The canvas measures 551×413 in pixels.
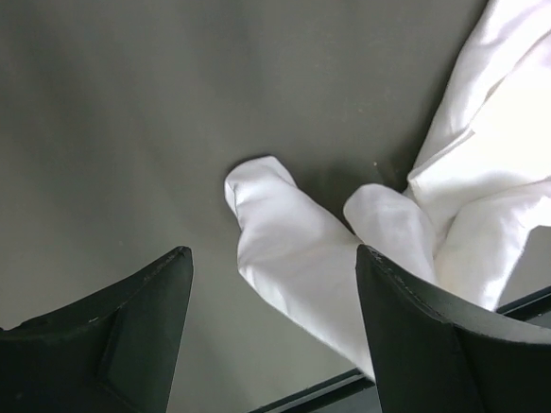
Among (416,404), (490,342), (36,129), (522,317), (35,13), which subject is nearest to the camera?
(490,342)

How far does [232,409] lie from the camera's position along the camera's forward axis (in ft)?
1.229

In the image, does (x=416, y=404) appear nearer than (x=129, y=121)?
Yes

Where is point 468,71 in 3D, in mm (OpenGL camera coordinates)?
(132, 92, -252)

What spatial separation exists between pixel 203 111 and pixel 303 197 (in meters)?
0.087

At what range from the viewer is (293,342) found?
1.151 ft

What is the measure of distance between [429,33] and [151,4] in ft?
0.586

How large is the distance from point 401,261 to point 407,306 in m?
0.131

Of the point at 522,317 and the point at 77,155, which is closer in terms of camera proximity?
the point at 77,155

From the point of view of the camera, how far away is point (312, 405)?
408mm

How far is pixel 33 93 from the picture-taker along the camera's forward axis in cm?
20.7

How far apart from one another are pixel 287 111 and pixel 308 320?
13.8 centimetres

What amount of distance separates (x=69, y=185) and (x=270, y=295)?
0.147 metres

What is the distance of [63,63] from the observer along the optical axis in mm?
204

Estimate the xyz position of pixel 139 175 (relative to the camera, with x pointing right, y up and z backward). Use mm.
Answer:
(-90, 21, -243)

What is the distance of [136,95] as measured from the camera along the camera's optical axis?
22.1 cm

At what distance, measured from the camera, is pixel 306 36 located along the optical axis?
9.06 inches

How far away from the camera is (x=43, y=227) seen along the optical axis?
242 millimetres

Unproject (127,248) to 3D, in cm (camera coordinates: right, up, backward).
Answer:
(-10.7, -3.0, -26.4)

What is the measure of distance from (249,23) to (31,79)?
129 mm

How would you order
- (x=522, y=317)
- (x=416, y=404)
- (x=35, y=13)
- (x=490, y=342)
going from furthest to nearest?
(x=522, y=317) > (x=35, y=13) > (x=416, y=404) > (x=490, y=342)

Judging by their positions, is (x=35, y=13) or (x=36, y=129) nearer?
(x=35, y=13)

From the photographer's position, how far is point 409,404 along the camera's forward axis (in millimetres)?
91
